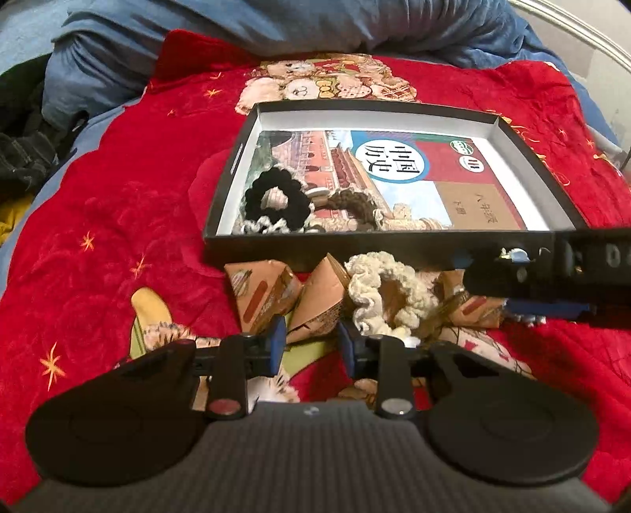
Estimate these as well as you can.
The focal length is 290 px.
Prompt: Pixel (160, 246) or pixel (107, 77): which one is nearer the camera? Use a full sentence.
Response: Comparing pixel (160, 246) with pixel (107, 77), the nearer to the camera is pixel (160, 246).

Prompt: Is the camera closer to pixel (271, 217) than to pixel (96, 141)?
Response: Yep

Prompt: depth from camera for pixel (363, 295)
Use a full sentence.
Response: As far as I can tell, pixel (363, 295) is 142 millimeters from the camera.

Prompt: Tell me if pixel (198, 119) is farther away than pixel (129, 102).
Response: Nope

Prompt: In the actual world, pixel (198, 119) is how far from pixel (96, 141)? Tell me briefly.
Response: As the crow flies, pixel (198, 119) to pixel (96, 141) is 193 millimeters.

Prompt: What distance separates pixel (160, 246) from pixel (271, 217)? Use a full sentence.
Response: A string stretched from pixel (160, 246) to pixel (271, 217) would measure 102 millimeters.

